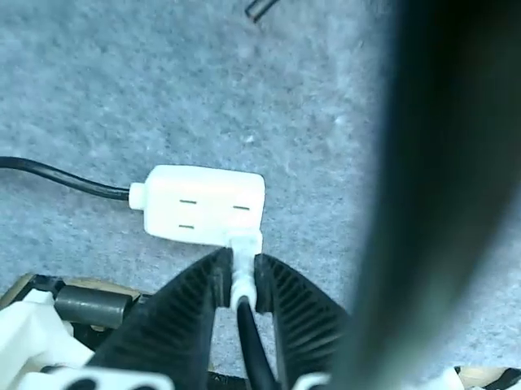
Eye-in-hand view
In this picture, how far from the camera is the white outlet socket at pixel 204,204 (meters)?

0.152 m.

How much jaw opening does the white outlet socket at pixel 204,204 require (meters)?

0.033 m.

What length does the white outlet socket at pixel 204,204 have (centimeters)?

5.8 cm.

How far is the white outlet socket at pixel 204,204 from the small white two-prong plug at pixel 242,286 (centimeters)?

4.6 cm.

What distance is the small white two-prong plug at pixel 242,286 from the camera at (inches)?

4.6 in.

